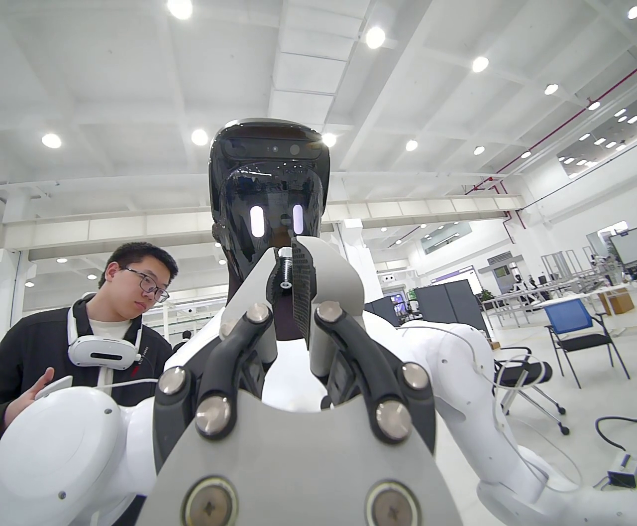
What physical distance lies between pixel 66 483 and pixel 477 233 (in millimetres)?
8157

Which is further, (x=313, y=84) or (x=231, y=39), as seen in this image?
(x=313, y=84)

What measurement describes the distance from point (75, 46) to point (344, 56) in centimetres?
312.8

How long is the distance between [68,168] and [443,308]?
618.0 cm

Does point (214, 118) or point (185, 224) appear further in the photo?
point (185, 224)

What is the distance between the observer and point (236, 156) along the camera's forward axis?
0.260 m

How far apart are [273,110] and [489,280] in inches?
252.32

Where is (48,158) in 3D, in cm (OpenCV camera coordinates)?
(-388.3, -147.0, 336.2)

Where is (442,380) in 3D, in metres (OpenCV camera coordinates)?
(0.188, 0.172, 0.317)

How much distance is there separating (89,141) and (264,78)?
2.676m

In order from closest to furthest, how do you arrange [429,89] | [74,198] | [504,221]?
[429,89], [74,198], [504,221]

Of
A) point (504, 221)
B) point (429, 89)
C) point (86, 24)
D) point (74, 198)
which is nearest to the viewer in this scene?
point (86, 24)

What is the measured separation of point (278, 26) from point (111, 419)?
370.4cm

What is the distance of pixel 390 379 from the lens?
0.215ft

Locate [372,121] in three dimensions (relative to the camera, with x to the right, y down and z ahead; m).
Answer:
(1.069, -2.178, 3.801)

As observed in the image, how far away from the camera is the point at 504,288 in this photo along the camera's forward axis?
5.486m

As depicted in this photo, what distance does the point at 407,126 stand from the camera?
407.7 centimetres

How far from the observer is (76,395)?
225 millimetres

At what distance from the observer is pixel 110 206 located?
4.412 metres

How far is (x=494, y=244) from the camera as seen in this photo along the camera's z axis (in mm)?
6264

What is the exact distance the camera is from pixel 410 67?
3.209 m

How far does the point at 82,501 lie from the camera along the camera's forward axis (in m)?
0.181

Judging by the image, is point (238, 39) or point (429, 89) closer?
point (238, 39)
